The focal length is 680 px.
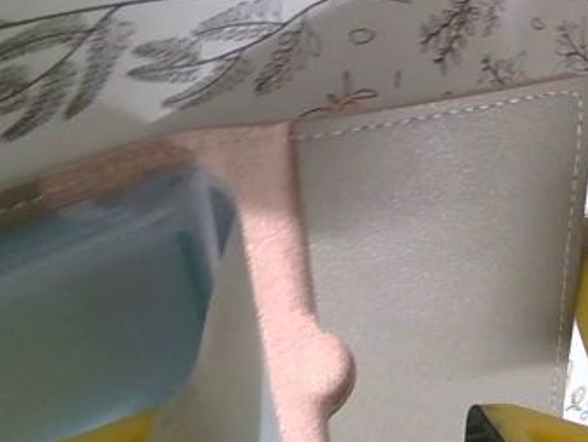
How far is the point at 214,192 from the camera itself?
115 millimetres

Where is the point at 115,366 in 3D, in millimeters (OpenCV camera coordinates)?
(-27, 22, 107)

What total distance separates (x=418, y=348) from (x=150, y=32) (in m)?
0.085

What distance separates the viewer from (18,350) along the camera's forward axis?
98 millimetres

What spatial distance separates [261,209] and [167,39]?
1.32 inches

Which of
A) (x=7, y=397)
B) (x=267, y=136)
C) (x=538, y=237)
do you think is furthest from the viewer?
(x=538, y=237)

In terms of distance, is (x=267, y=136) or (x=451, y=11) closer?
(x=267, y=136)

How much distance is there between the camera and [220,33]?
11.5 cm

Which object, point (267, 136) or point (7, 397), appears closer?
point (7, 397)

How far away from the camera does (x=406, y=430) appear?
0.507 ft

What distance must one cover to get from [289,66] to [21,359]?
0.220 ft

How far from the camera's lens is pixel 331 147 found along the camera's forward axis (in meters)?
0.124

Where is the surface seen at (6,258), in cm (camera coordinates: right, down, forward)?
(-4.1, 0.5, 9.9)

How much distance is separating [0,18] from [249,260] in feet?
0.187

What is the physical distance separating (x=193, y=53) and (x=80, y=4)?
0.066 feet

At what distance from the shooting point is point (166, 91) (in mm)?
112

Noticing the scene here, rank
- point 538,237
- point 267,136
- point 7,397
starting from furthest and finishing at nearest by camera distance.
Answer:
point 538,237 > point 267,136 > point 7,397

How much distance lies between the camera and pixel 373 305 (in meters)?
0.139

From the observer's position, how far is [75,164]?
10.7cm

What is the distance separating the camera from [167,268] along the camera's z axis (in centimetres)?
11.0

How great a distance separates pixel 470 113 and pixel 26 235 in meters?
0.083

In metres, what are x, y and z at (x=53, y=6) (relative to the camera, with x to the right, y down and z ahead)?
(-0.035, -0.031, 0.098)

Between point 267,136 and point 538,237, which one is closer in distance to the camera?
point 267,136
